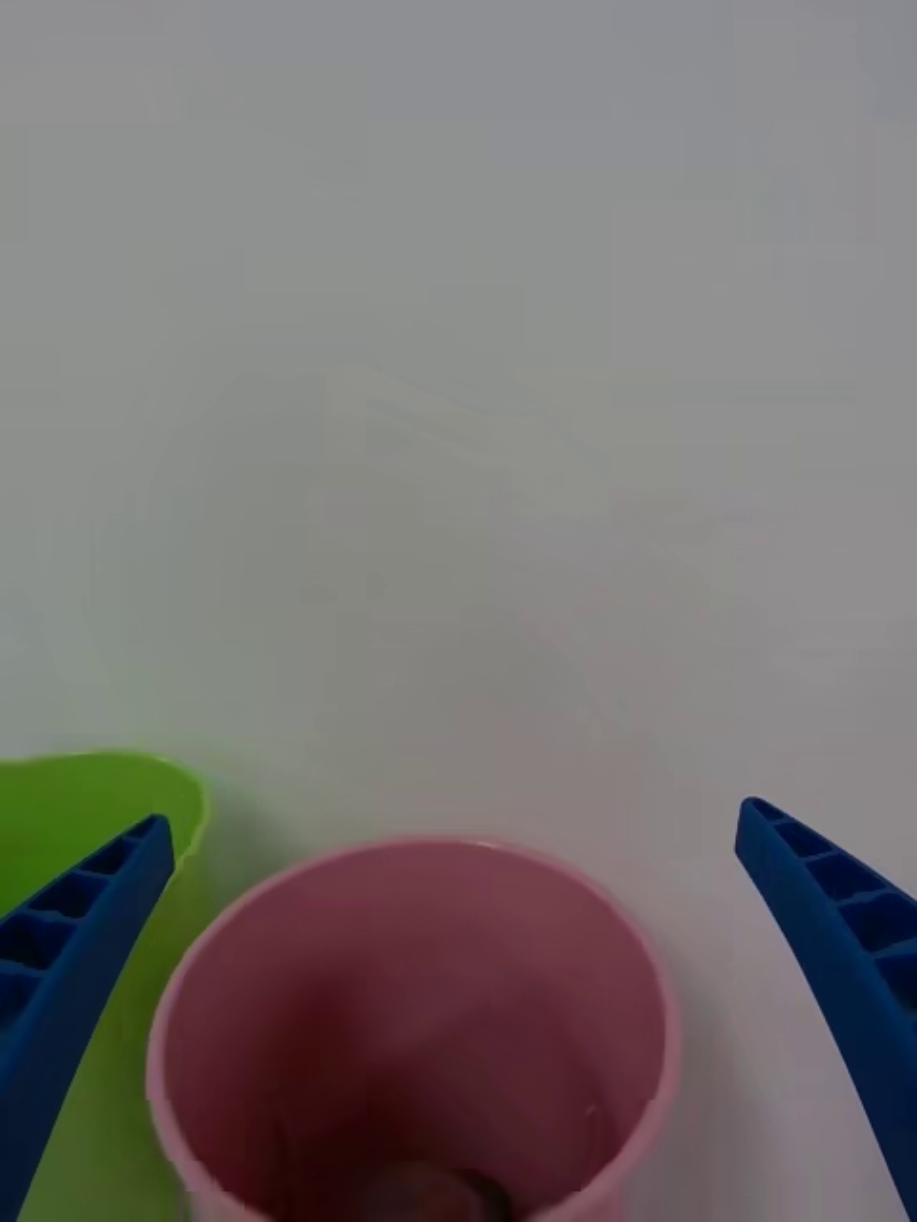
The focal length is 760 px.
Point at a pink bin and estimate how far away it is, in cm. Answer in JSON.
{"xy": [409, 1011], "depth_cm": 33.0}
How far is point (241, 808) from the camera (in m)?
0.42
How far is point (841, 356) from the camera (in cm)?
23.6
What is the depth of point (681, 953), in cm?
32.4
